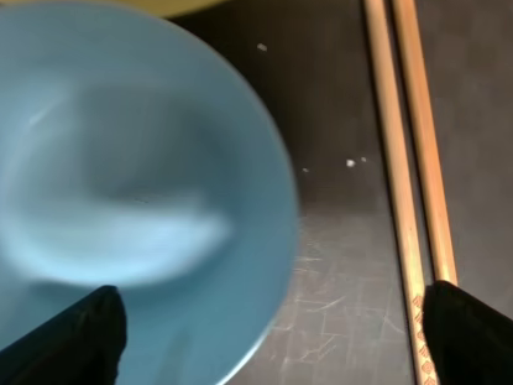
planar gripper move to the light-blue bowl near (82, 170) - Left 0.070m / up 0.003m
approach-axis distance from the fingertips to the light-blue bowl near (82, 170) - 0.063m
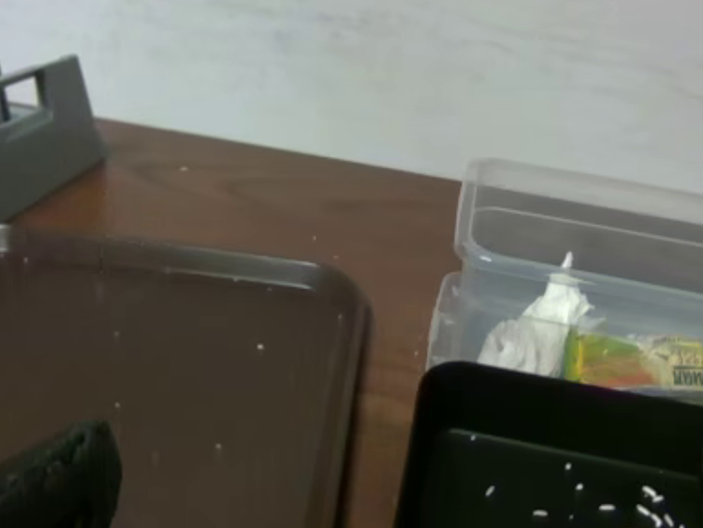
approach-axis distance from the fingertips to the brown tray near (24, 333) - 0.220m
